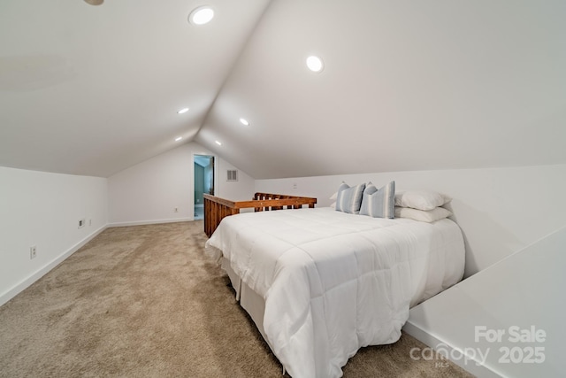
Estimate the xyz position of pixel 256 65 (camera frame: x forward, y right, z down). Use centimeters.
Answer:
(232, -29, -136)

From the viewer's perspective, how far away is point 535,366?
40.7 inches

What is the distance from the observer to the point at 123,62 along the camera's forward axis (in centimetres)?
149

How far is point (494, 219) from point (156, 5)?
2901mm

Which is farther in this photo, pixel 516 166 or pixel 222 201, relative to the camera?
pixel 222 201

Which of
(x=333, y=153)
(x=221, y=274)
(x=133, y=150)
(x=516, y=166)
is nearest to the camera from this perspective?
(x=516, y=166)

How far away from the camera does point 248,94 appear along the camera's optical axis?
9.34 feet

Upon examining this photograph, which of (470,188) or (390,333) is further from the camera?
(470,188)

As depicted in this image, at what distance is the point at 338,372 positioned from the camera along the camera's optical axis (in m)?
1.07

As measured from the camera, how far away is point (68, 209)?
2949mm

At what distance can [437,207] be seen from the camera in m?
2.01

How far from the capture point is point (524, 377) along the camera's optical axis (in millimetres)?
1028

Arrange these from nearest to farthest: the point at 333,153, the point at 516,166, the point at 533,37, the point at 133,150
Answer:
1. the point at 533,37
2. the point at 516,166
3. the point at 333,153
4. the point at 133,150

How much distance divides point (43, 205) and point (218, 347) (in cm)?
261

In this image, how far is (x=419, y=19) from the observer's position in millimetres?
1242

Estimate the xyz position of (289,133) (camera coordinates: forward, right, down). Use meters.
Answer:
(3.13, 0.10, -0.83)

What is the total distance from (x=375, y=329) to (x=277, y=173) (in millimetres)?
4047

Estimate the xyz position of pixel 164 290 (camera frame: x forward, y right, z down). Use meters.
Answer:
(2.00, -1.13, 0.97)

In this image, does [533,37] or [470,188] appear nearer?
[533,37]

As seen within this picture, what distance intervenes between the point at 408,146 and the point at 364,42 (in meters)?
1.11

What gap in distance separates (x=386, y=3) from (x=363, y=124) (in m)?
1.05

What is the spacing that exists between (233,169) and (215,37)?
4912 millimetres

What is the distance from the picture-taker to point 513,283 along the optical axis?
1.24m
